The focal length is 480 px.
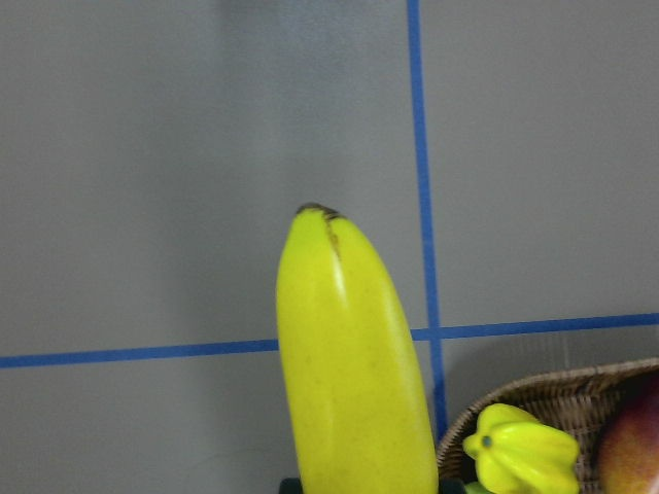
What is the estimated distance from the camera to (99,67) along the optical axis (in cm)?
40.5

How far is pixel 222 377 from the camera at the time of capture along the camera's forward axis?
0.415 meters

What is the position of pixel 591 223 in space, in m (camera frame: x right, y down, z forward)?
(0.226, -0.019, 0.410)

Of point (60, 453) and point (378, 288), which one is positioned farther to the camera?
point (60, 453)

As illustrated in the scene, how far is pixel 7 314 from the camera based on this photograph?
0.413 meters

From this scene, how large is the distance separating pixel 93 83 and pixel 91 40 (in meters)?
0.037

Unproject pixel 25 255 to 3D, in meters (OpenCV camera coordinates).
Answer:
(-0.265, 0.009, 0.411)

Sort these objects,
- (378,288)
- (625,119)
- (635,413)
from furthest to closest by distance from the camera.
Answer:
1. (625,119)
2. (635,413)
3. (378,288)

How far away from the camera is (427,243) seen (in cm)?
41.0

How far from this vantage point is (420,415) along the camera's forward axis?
138 millimetres

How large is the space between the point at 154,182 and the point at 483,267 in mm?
293

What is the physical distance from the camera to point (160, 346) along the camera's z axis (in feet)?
1.360

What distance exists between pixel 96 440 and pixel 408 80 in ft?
1.363

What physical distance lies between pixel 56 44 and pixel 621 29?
483 millimetres

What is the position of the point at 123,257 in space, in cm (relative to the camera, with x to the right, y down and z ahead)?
(-17.9, 1.1, 41.1)

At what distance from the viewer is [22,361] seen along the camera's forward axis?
0.415 meters

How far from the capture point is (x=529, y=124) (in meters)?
0.406

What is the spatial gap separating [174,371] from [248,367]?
0.065 meters

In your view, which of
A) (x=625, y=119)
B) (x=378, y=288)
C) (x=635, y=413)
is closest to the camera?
(x=378, y=288)

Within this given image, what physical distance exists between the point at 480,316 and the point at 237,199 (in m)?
0.234

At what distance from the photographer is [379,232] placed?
1.345 feet

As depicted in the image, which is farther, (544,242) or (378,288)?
(544,242)

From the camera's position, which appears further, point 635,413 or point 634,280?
point 634,280
